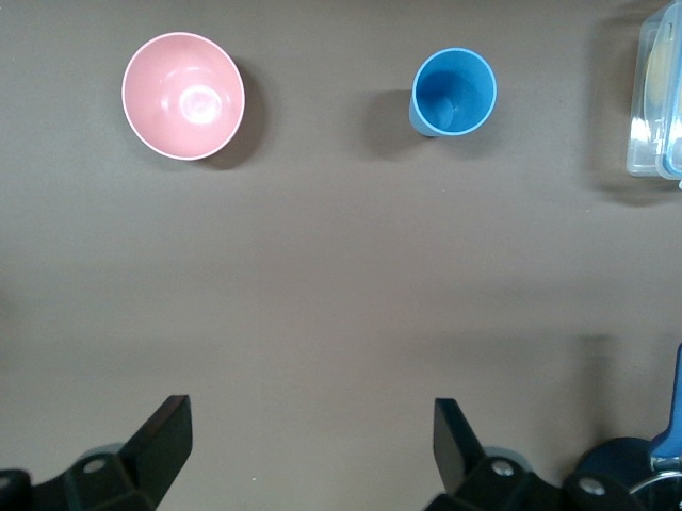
**Question:** The blue cup: lateral and vertical shift needed to align the TCP, in millimetres? No need to be exact. Just the number. Use signs: + is right and up.
**Answer:** (+140, +217)

**Question:** Find the distance between the blue cup and the camera. Answer in millimetres. No need to be exact. Just the number.
**Answer:** 464

